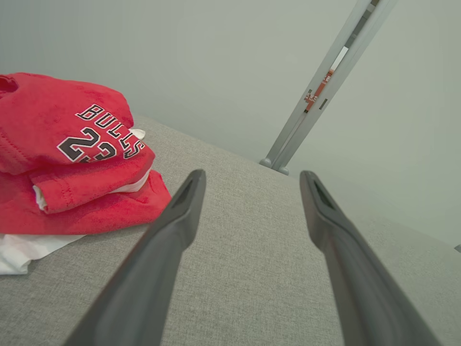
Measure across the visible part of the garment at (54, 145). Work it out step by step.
Real size ≈ 13.4 cm
Edge pixels: (54, 78), (54, 234)
Size in pixels = 234 - 78 = 156 px
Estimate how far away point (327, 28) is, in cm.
59.4
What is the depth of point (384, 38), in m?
0.595
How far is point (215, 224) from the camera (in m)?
0.283
